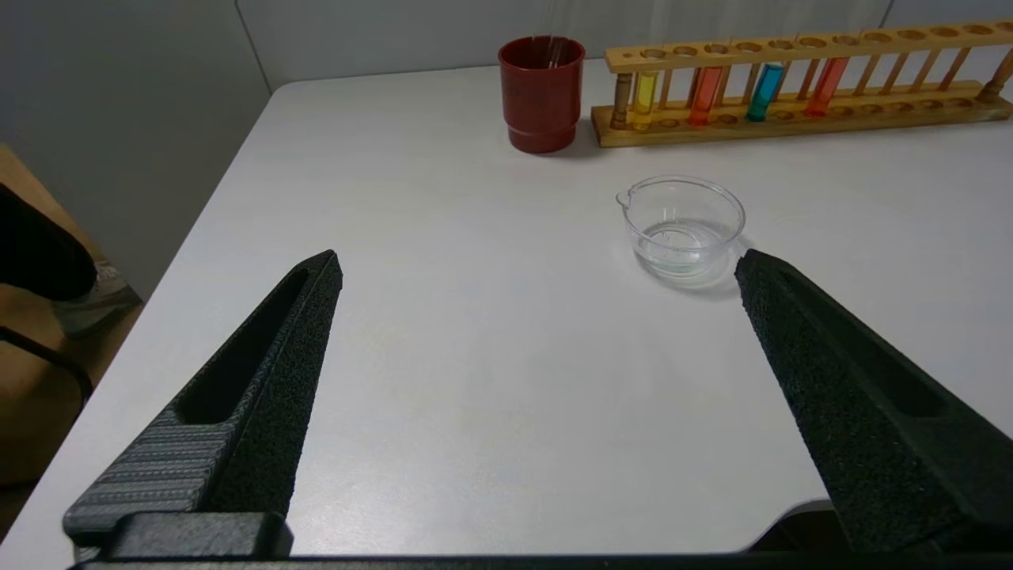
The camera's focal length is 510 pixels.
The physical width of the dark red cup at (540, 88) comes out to 73 millimetres.
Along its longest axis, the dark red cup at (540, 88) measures 115 millimetres.
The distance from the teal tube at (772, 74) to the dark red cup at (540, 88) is 217 millimetres.
